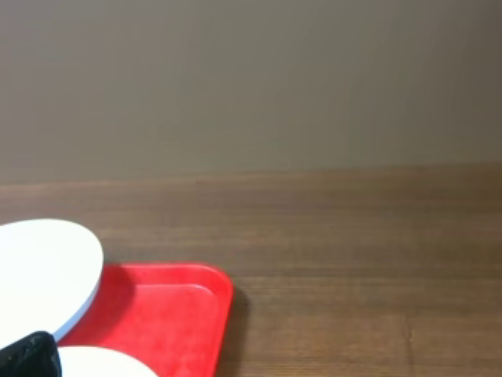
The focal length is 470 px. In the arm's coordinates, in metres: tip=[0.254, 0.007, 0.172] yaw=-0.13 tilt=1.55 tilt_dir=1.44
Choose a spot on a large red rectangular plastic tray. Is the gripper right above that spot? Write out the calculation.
Large red rectangular plastic tray: pixel (154, 317)
Going straight down, the gripper lands: below the image
Offset right in the image ≈ -0.118 m
Offset up in the image ≈ 0.223 m
Image right, in the arm's axes = (cos(yaw), sin(yaw)) = (cos(-0.13), sin(-0.13)) = (0.992, -0.130)
Image up, in the arm's axes = (-sin(yaw), cos(yaw)) = (0.130, 0.992)
Move = offset right * image right + offset up * image up = -0.118 * (0.992, -0.130) + 0.223 * (0.130, 0.992) = (-0.088, 0.237) m
New position = tip + move = (0.254, 0.007) + (-0.088, 0.237) = (0.166, 0.244) m
Length of the move = sqrt((-0.088)^2 + 0.237^2) = 0.253 m
Lined up (within 0.02 m)? 0.253 >= 0.02, so no
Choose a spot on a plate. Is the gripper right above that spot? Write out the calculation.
Plate: pixel (7, 285)
Going straight down, the gripper lands: below the image
Offset right in the image ≈ -0.260 m
Offset up in the image ≈ 0.264 m
Image right, in the arm's axes = (cos(yaw), sin(yaw)) = (cos(-0.13), sin(-0.13)) = (0.992, -0.130)
Image up, in the arm's axes = (-sin(yaw), cos(yaw)) = (0.130, 0.992)
Move = offset right * image right + offset up * image up = -0.260 * (0.992, -0.130) + 0.264 * (0.130, 0.992) = (-0.224, 0.296) m
New position = tip + move = (0.254, 0.007) + (-0.224, 0.296) = (0.030, 0.303) m
Length of the move = sqrt((-0.224)^2 + 0.296^2) = 0.371 m
Lined up (within 0.02 m)? 0.371 >= 0.02, so no
